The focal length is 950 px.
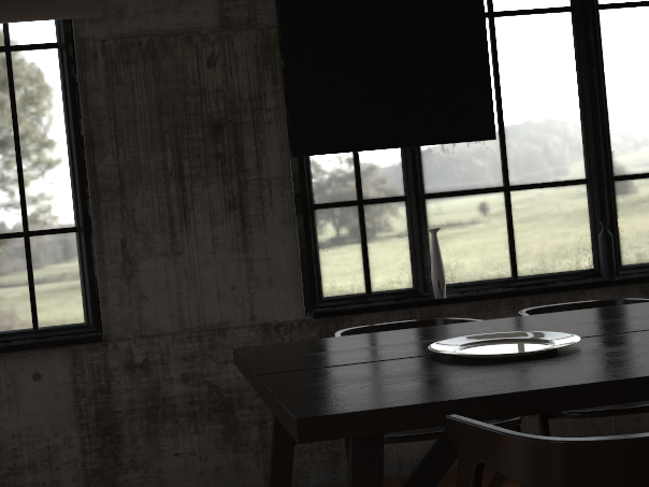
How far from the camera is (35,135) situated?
17.1ft

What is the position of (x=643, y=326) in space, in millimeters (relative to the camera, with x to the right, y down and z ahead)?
(1211, 316, 3741)

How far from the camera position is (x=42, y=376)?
5136mm

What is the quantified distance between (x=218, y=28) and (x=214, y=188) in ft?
2.95

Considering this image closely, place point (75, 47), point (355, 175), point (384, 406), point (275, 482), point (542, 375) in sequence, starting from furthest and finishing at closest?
1. point (355, 175)
2. point (75, 47)
3. point (275, 482)
4. point (542, 375)
5. point (384, 406)

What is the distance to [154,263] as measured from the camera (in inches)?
207

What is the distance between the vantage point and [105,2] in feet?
17.0

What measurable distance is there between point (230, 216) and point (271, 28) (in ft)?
3.57

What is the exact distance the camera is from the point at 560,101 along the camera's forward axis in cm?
583

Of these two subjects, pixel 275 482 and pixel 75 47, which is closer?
pixel 275 482

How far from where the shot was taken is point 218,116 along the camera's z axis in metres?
5.32

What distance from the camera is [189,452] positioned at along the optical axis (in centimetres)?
530

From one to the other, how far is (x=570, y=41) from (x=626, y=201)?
1.03 m

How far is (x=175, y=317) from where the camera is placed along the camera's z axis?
17.3ft

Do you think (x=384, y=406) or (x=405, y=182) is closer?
(x=384, y=406)

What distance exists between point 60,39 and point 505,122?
264 cm

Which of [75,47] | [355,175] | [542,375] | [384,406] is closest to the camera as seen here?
[384,406]

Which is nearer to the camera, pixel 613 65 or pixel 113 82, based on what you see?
pixel 113 82

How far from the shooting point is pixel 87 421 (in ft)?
17.0

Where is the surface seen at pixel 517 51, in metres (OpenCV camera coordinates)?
(1.14, -1.15, 5.78)

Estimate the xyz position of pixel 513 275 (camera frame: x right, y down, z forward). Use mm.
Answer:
(1116, 192, 5773)

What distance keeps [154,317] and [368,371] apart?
2308mm

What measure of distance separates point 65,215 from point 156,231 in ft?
1.73
